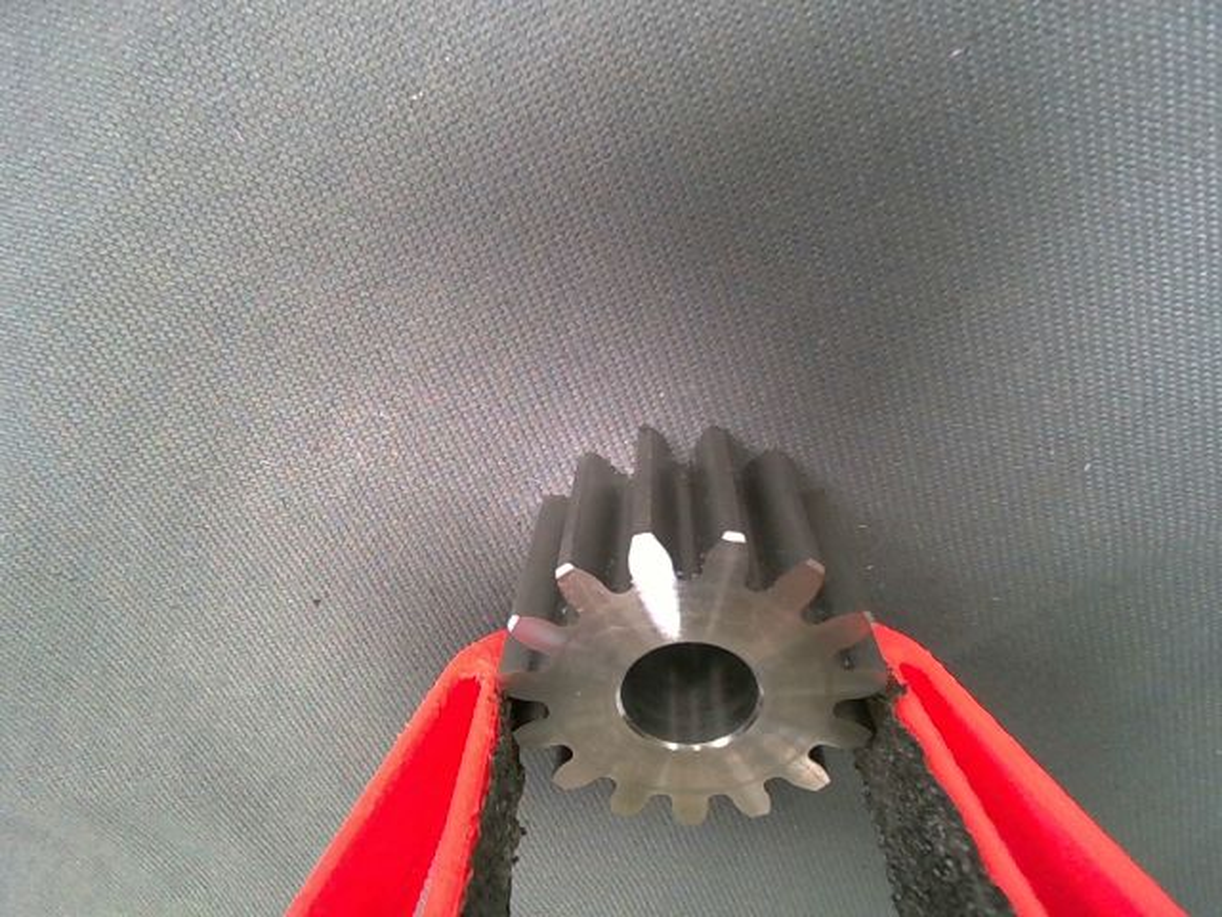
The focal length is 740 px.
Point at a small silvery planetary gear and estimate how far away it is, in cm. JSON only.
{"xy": [690, 686], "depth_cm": 8.7}
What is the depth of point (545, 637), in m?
0.08
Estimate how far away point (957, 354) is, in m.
0.09
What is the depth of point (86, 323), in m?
0.09
